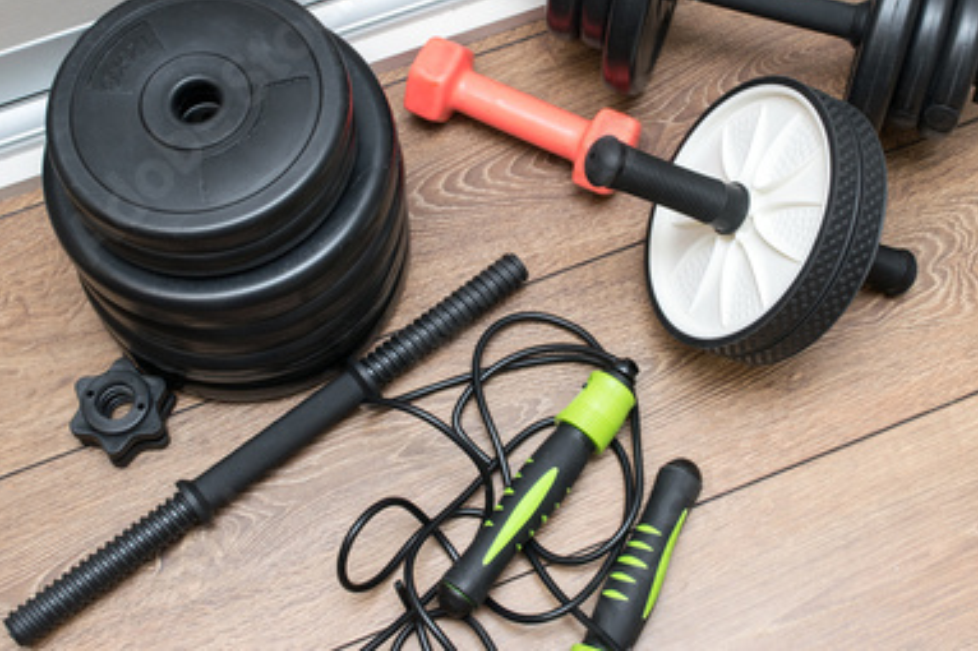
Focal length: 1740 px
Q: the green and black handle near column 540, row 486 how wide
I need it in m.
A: 0.030
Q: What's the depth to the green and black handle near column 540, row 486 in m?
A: 1.035
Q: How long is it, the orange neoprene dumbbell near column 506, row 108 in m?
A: 0.155
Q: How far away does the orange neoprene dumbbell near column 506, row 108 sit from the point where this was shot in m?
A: 1.142
